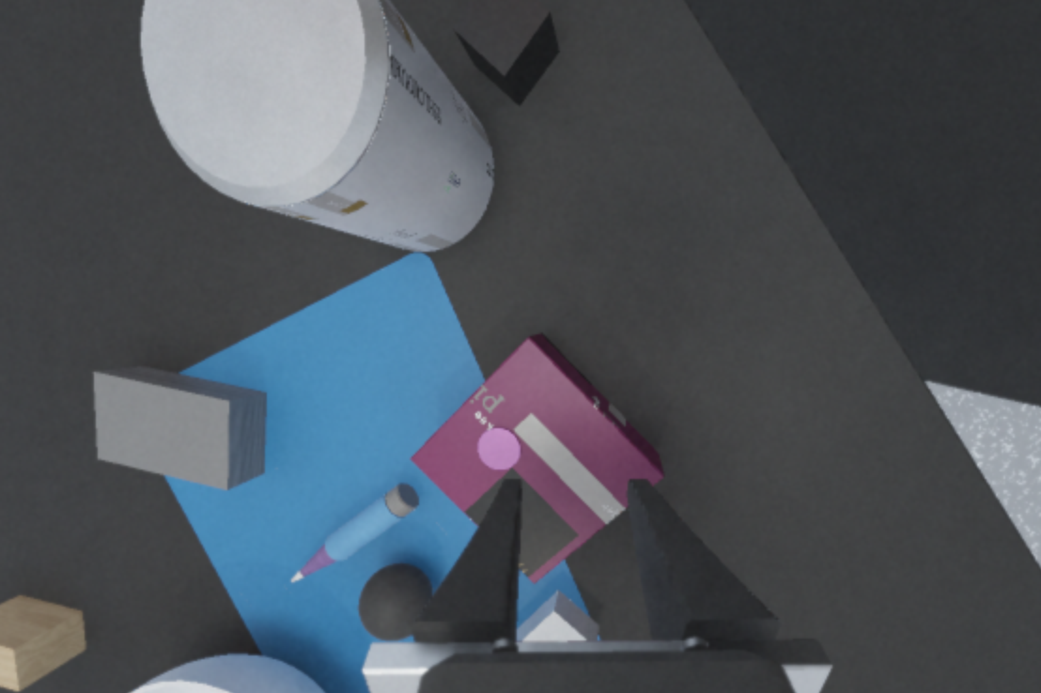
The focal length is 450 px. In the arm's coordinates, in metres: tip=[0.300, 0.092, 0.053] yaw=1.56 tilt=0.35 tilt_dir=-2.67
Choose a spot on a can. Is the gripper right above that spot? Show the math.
Can: at (310, 94)
Going straight down, the gripper lands at: (587, 437)
Gap right in the image ≈ -0.069 m
Gap up in the image ≈ 0.110 m
Image right, in the arm's axes = (cos(yaw), sin(yaw)) = (cos(1.56), sin(1.56)) = (0.011, 1.000)
Image up, in the arm's axes = (-sin(yaw), cos(yaw)) = (-1.000, 0.011)
Move = gap right × image right + gap up × image up = -0.069 × (0.011, 1.000) + 0.110 × (-1.000, 0.011) = (-0.111, -0.068) m
Target = tip + move = (0.300, 0.092) + (-0.111, -0.068) = (0.189, 0.024) m
Distance to move = √((-0.111)² + (-0.068)²) = 0.130 m
Lined up (within 0.02 m)? 0.130 ≥ 0.02, so no
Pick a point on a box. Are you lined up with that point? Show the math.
Box: at (553, 459)
Going straight down, the gripper lands at: (587, 437)
Gap right in the image ≈ -0.015 m
Gap up in the image ≈ -0.011 m
Image right, in the arm's axes = (cos(yaw), sin(yaw)) = (cos(1.56), sin(1.56)) = (0.011, 1.000)
Image up, in the arm's axes = (-sin(yaw), cos(yaw)) = (-1.000, 0.011)
Move = gap right × image right + gap up × image up = -0.015 × (0.011, 1.000) + (-0.011) × (-1.000, 0.011) = (0.011, -0.015) m
Target = tip + move = (0.300, 0.092) + (0.011, -0.015) = (0.311, 0.077) m
Distance to move = √(0.011² + (-0.015)²) = 0.019 m
Lined up (within 0.02 m)? 0.019 < 0.02, so yes
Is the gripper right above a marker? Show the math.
Marker: at (363, 528)
Going straight down, the gripper lands at: (587, 437)
Gap right in the image ≈ -0.124 m
Gap up in the image ≈ -0.063 m
Image right, in the arm's axes = (cos(yaw), sin(yaw)) = (cos(1.56), sin(1.56)) = (0.011, 1.000)
Image up, in the arm's axes = (-sin(yaw), cos(yaw)) = (-1.000, 0.011)
Move = gap right × image right + gap up × image up = -0.124 × (0.011, 1.000) + (-0.063) × (-1.000, 0.011) = (0.062, -0.125) m
Target = tip + move = (0.300, 0.092) + (0.062, -0.125) = (0.362, -0.033) m
Distance to move = √(0.062² + (-0.125)²) = 0.140 m
Lined up (within 0.02 m)? 0.140 ≥ 0.02, so no
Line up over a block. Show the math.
Block: at (181, 425)
Going straight down, the gripper lands at: (587, 437)
Gap right in the image ≈ -0.220 m
Gap up in the image ≈ -0.006 m (measured in the arm's xy plane; from this camera angle, the point appears above the landing spot)
Image right, in the arm's axes = (cos(yaw), sin(yaw)) = (cos(1.56), sin(1.56)) = (0.011, 1.000)
Image up, in the arm's axes = (-sin(yaw), cos(yaw)) = (-1.000, 0.011)
Move = gap right × image right + gap up × image up = -0.220 × (0.011, 1.000) + (-0.006) × (-1.000, 0.011) = (0.004, -0.220) m
Target = tip + move = (0.300, 0.092) + (0.004, -0.220) = (0.304, -0.128) m
Distance to move = √(0.004² + (-0.220)²) = 0.220 m
Lined up to begin with (within 0.02 m)? 0.220 ≥ 0.02, so no
